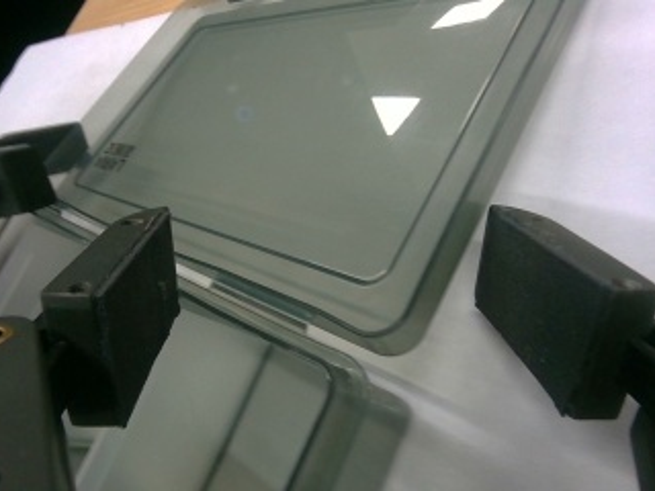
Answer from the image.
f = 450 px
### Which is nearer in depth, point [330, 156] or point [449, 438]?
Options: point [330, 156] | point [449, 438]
point [449, 438]

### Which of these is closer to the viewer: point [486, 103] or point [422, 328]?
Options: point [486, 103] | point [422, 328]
point [422, 328]

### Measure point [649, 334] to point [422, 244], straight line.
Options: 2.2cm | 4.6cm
4.6cm

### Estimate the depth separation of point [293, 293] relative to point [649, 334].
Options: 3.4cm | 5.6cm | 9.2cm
5.6cm

